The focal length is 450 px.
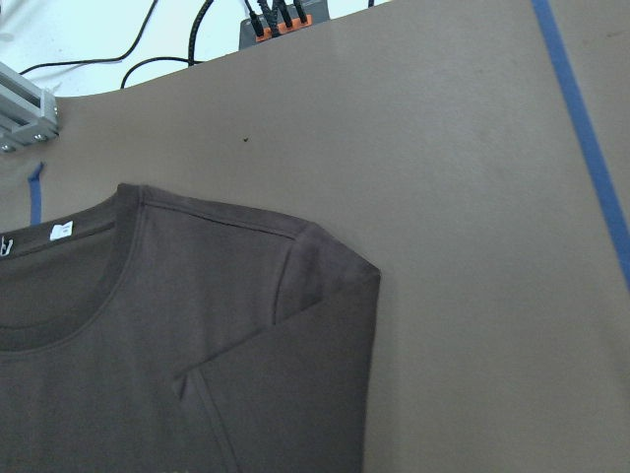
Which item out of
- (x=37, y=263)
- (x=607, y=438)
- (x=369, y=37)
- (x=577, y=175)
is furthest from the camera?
(x=37, y=263)

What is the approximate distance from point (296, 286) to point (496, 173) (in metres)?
0.144

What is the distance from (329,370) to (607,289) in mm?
164

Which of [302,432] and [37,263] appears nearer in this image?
[302,432]

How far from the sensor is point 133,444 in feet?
0.977

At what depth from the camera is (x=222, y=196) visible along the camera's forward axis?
330 millimetres

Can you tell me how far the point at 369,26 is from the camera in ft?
1.094

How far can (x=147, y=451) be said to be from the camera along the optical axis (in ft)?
0.965

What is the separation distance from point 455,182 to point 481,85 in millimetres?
70

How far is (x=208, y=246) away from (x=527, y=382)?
0.217 m

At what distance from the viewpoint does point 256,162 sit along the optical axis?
1.081 ft

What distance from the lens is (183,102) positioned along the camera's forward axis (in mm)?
359

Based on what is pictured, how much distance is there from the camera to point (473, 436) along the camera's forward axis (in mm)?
251

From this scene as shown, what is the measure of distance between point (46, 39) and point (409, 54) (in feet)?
1.617

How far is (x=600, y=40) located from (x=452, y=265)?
0.173 metres

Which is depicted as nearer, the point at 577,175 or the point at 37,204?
the point at 577,175

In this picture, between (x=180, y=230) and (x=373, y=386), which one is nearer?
(x=373, y=386)

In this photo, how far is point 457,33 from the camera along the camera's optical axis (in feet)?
1.030

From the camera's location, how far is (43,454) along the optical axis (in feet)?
1.027

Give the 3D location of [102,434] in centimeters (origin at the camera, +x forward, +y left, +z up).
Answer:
(30.5, 14.3, -13.4)

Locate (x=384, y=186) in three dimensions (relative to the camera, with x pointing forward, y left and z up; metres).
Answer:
(0.300, -0.045, 0.032)

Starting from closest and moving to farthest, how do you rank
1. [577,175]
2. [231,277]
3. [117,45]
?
1. [577,175]
2. [231,277]
3. [117,45]

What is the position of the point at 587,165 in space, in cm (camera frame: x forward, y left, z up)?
(27.1, -16.1, 4.2)
